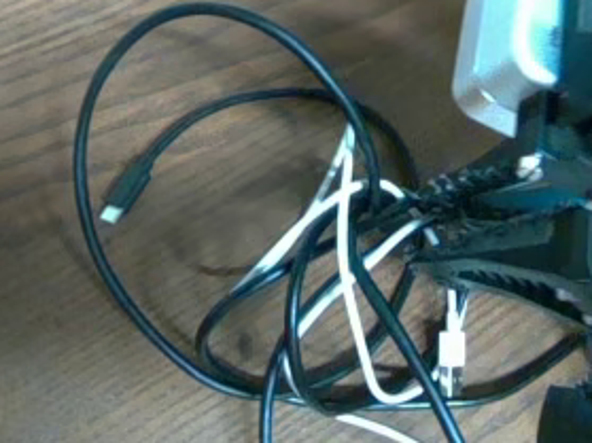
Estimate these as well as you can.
Q: What depth does the camera see the point at (213, 405) at? No need to be exact.
A: 0.27 metres
Q: What distance is the point at (436, 399) from the camera at? No need to be exact.
A: 0.25 metres
Q: From the point at (493, 272), how far is the point at (389, 85)? No need to be exact.
A: 0.15 metres
Q: Depth to the point at (293, 7), please. No need to be exact.
A: 0.35 metres
